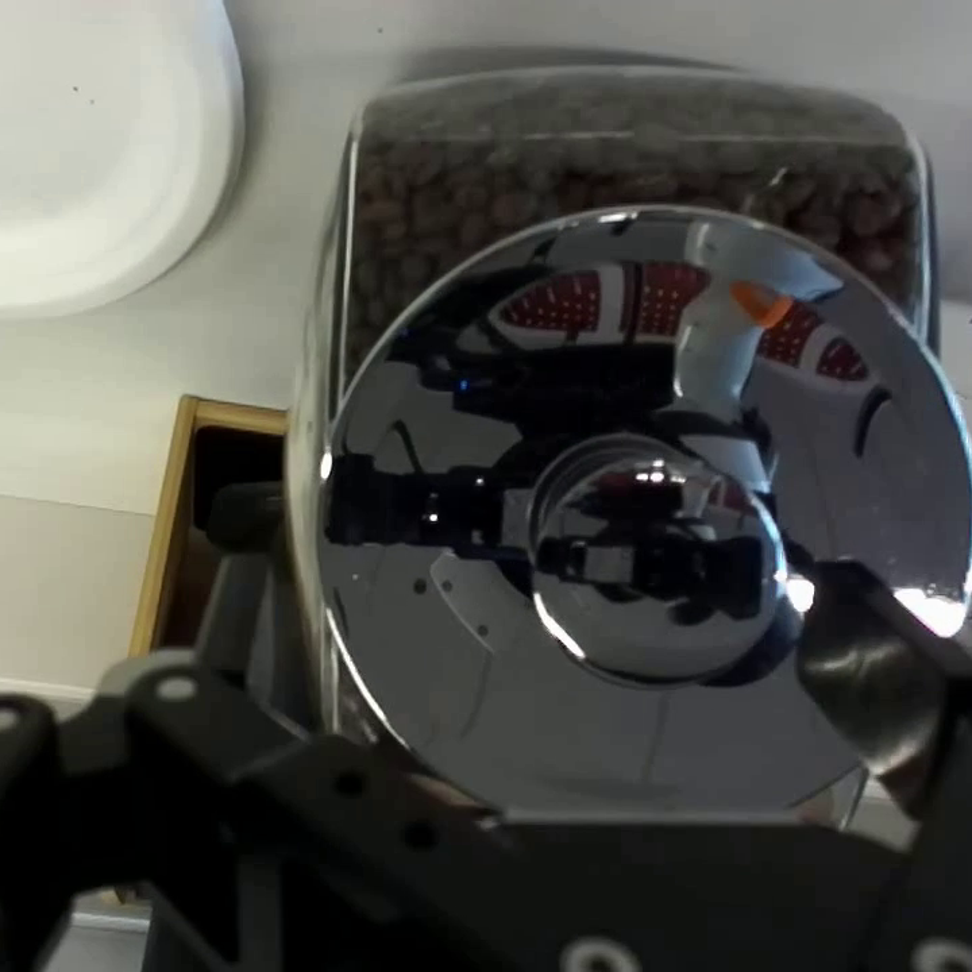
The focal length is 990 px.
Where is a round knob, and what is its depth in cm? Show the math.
Location: (655, 548)
Edge pixels: (529, 540), (783, 582)
Span in pixels = √((783 - 529)² + (582 - 540)²) = 257 px
True span ≈ 4.7 cm
Depth = focal length × true span / span in pixels = 990 × 4.7 / 257 = 18.1 cm
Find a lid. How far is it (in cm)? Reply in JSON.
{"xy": [648, 423], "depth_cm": 19.3}
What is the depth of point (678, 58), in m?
0.27
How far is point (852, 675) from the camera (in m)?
0.14
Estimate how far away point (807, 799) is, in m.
0.18
